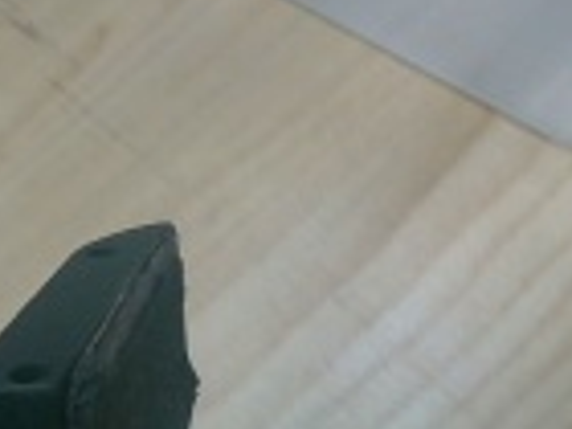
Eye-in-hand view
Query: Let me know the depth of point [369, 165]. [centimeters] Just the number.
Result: 20.7
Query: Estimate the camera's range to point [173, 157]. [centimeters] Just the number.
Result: 22.4
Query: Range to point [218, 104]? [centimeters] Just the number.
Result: 23.0
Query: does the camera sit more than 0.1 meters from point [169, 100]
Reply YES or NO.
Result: YES
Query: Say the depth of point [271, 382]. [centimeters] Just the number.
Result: 18.2
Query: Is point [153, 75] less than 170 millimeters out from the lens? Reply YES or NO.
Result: NO
